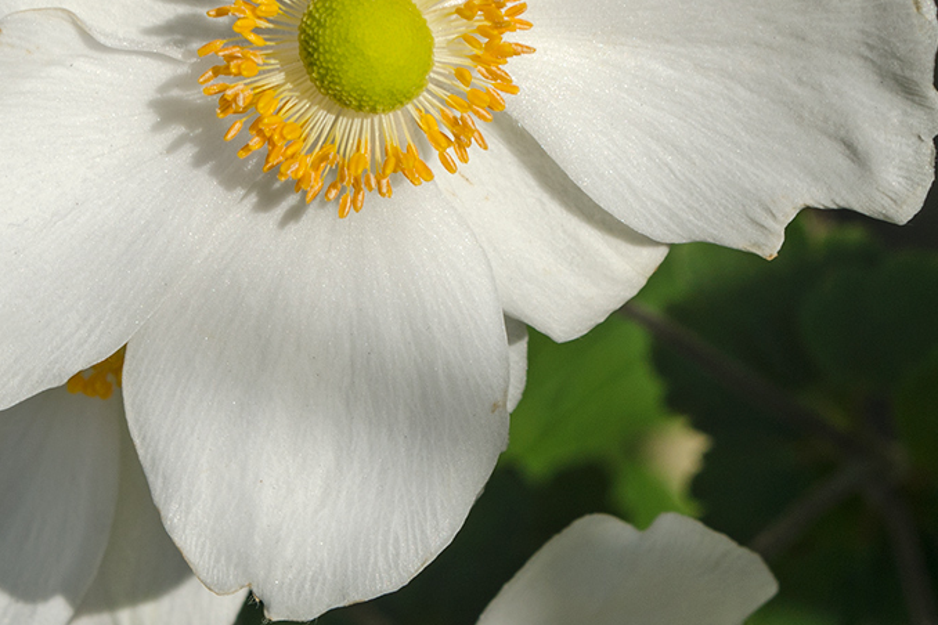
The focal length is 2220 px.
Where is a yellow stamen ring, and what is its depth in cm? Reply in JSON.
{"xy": [363, 46], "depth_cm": 14.4}
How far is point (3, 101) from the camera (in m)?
0.139
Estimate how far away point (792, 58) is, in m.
0.136
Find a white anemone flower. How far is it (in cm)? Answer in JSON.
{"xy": [352, 50], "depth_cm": 14.4}
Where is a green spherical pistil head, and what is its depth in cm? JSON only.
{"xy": [365, 44], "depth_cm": 14.4}
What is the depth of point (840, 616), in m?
0.173
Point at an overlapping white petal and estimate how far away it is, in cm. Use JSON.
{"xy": [320, 398], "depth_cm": 14.1}
